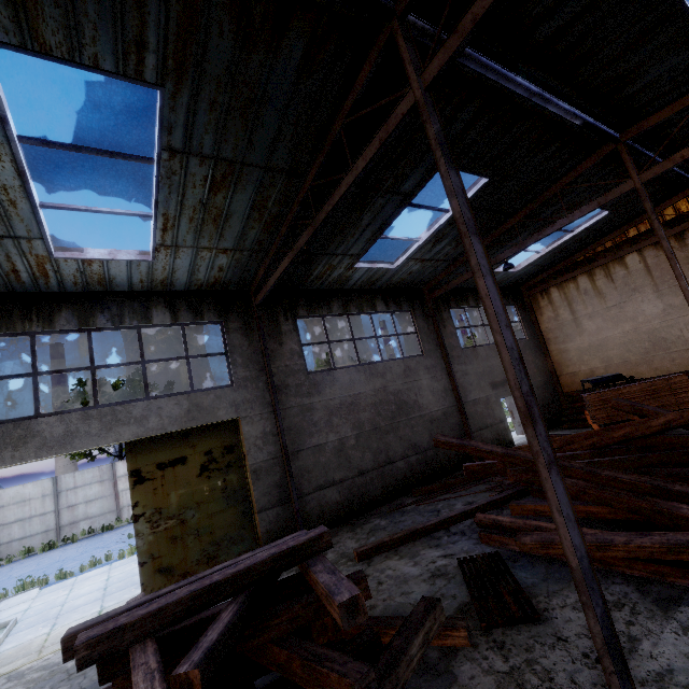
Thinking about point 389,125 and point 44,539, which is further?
point 44,539

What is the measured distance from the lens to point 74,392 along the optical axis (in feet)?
79.8

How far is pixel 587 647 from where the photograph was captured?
4.07m

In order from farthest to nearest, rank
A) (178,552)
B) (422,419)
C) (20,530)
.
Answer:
(20,530)
(422,419)
(178,552)

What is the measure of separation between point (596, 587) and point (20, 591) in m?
17.1

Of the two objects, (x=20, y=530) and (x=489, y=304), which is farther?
(x=20, y=530)

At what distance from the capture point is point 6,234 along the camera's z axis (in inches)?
263

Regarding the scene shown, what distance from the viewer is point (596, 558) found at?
5.50 meters

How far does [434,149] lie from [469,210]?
95cm

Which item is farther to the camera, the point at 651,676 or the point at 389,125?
the point at 389,125

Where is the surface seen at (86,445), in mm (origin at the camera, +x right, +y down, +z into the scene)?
(-6087, 2376, 8133)

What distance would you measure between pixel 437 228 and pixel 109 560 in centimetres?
1736

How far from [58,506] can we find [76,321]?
708 inches

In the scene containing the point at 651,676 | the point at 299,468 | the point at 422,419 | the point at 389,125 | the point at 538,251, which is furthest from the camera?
the point at 538,251

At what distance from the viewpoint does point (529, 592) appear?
17.4ft

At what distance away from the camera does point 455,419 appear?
47.4 feet

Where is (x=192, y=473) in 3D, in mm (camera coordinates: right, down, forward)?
(-4087, 3451, 9242)

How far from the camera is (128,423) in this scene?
8.66 meters

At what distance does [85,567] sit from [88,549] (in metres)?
4.46

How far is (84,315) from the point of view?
884 cm

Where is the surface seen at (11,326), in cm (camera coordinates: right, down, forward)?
(-778, -41, 805)

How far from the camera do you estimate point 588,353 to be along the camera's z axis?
17.6 metres

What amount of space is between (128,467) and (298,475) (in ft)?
14.8
